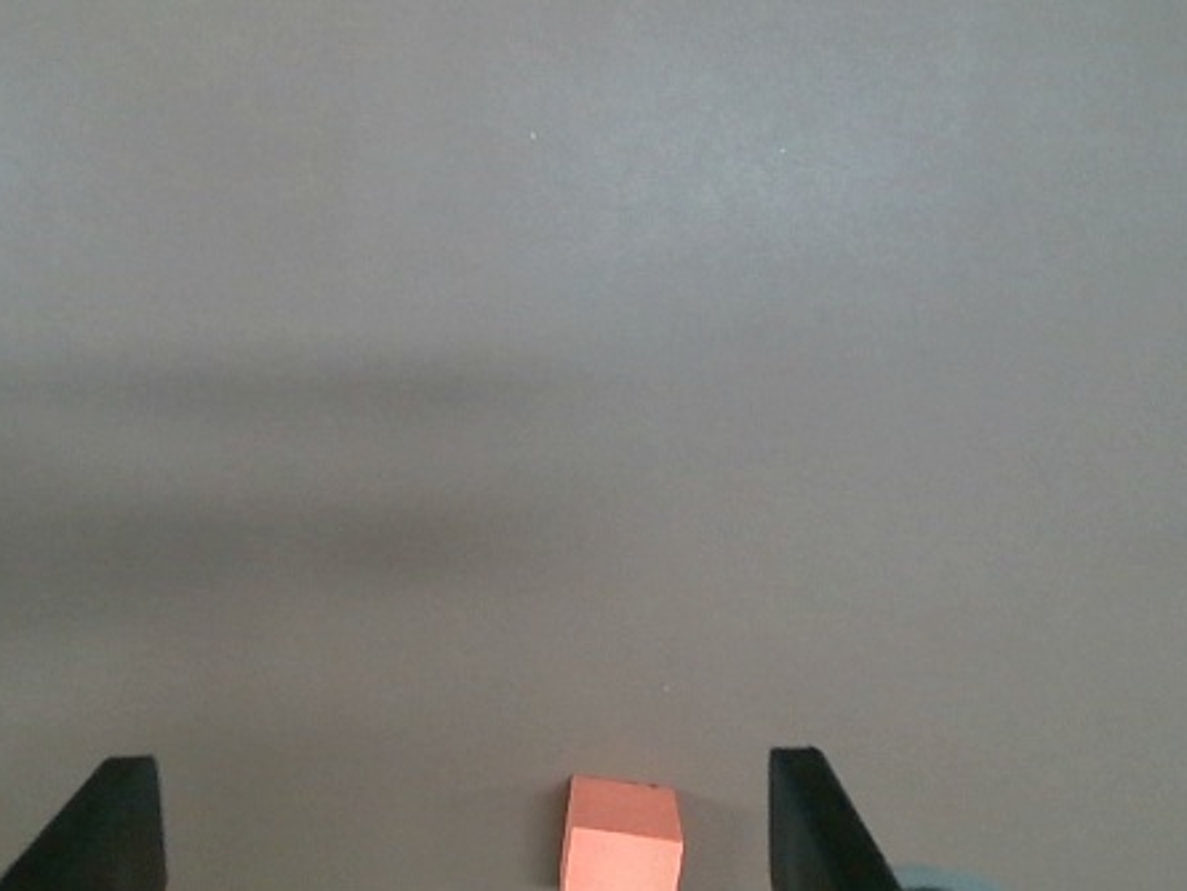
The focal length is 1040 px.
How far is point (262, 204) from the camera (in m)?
0.57
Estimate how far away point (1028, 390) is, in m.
0.58
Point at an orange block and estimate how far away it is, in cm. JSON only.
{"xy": [622, 852], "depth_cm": 56.5}
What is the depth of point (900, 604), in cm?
59.7
